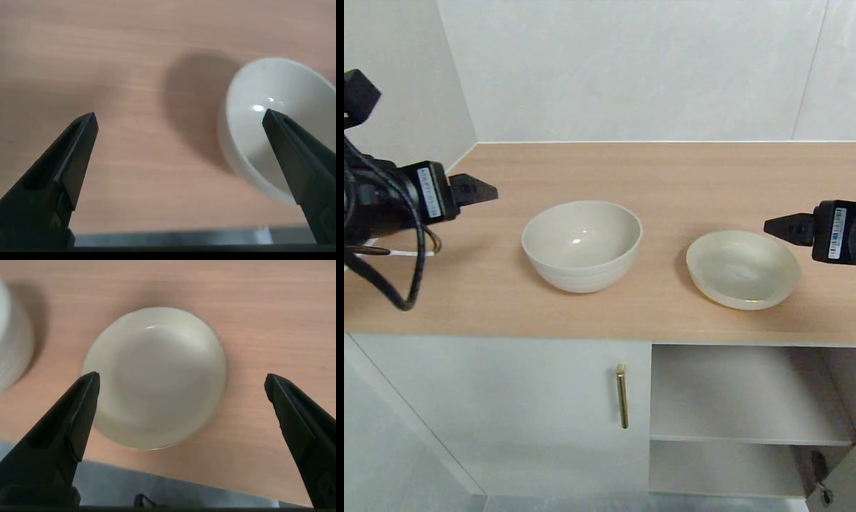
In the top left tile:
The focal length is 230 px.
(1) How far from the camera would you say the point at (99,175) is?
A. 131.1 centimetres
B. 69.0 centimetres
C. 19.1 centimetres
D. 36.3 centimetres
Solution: C
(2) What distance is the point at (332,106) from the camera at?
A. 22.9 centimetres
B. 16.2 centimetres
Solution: A
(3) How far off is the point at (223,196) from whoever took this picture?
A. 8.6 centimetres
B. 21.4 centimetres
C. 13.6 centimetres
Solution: B
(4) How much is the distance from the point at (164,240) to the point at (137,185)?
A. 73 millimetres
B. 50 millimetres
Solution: B
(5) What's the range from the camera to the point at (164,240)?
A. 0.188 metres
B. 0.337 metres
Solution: A
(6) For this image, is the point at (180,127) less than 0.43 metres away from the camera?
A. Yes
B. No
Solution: A
